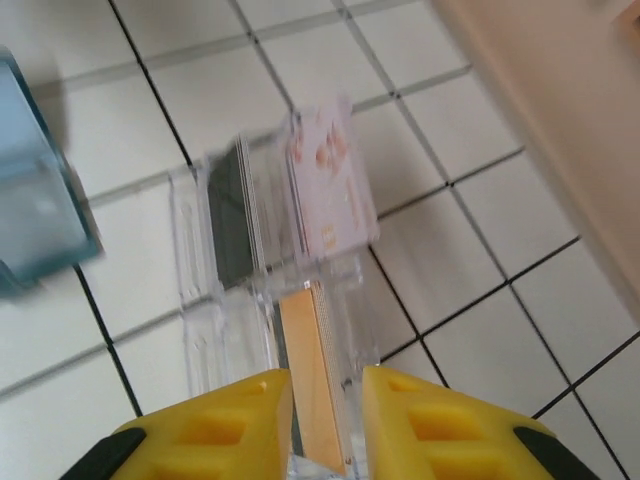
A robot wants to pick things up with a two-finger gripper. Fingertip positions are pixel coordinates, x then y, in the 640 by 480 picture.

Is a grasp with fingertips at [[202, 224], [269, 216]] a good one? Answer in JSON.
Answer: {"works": true}

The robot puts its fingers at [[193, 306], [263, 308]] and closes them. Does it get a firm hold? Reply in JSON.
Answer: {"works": false, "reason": "slips"}

